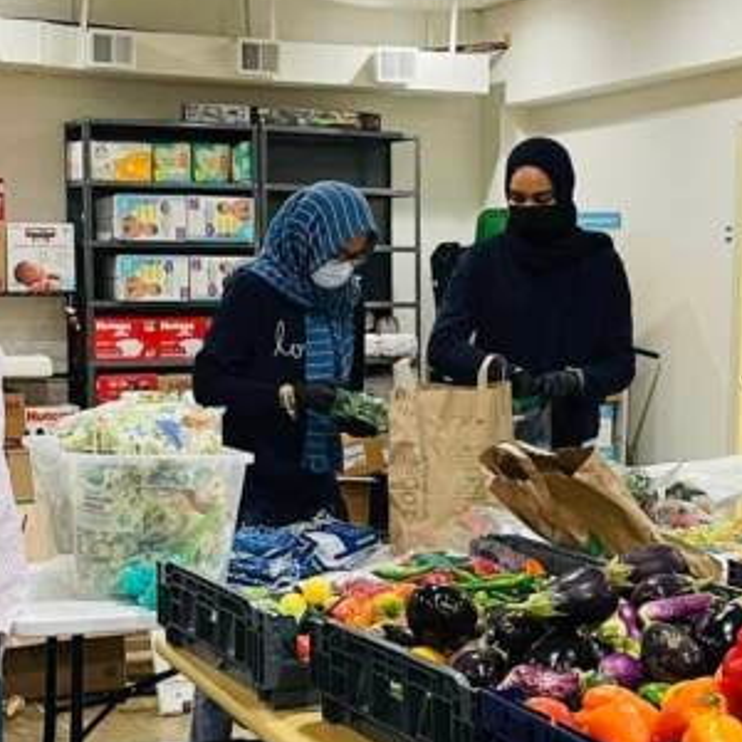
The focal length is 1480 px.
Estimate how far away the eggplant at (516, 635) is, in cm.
184.1
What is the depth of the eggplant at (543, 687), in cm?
165.4
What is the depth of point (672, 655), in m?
1.69
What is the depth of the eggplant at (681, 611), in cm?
180.4
